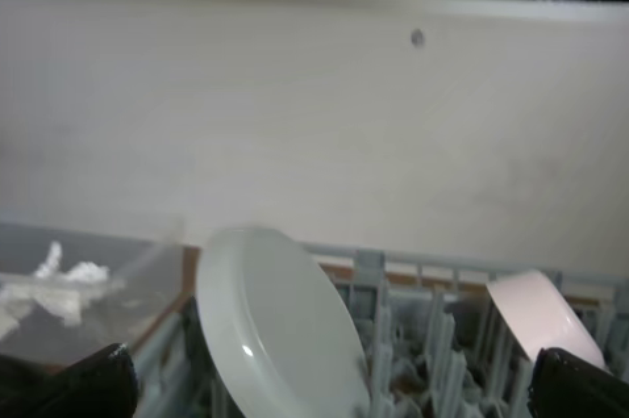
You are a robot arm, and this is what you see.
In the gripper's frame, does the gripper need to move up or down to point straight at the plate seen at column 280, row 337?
Move down.
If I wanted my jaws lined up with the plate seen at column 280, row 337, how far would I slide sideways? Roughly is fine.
My estimate is 0.03 meters left.
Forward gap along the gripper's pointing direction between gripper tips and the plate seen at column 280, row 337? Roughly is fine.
0.14 meters or so.
